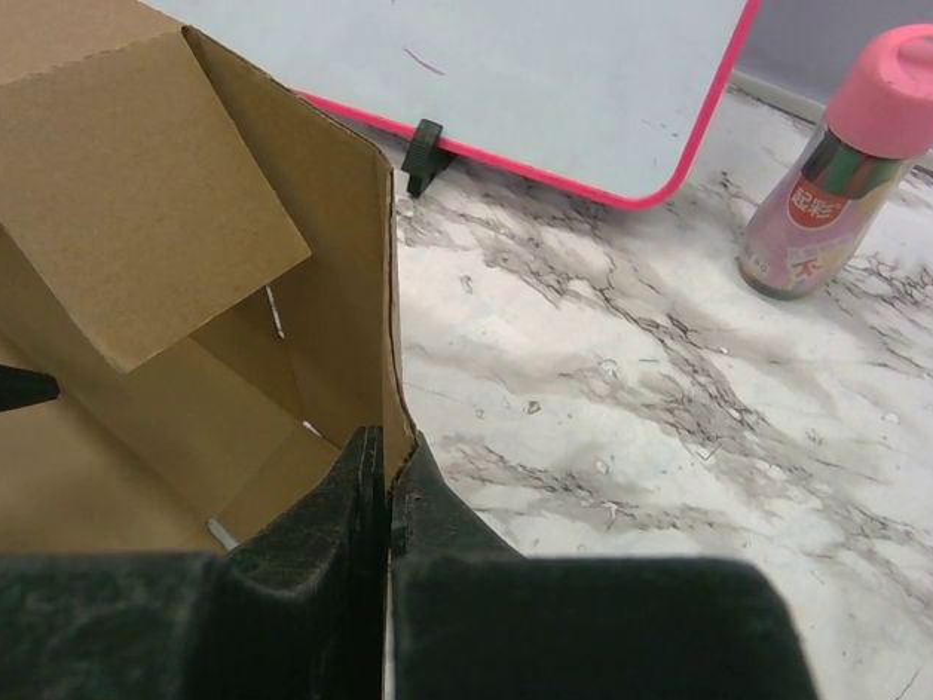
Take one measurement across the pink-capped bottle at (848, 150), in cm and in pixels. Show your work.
True span ≈ 4.0 cm
Edge pixels: (817, 128), (896, 185)
Span in the image = √((896 - 817)² + (185 - 128)²) = 97 px
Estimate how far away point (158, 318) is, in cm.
13.9
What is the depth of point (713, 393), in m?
0.308
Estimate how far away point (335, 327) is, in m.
0.194
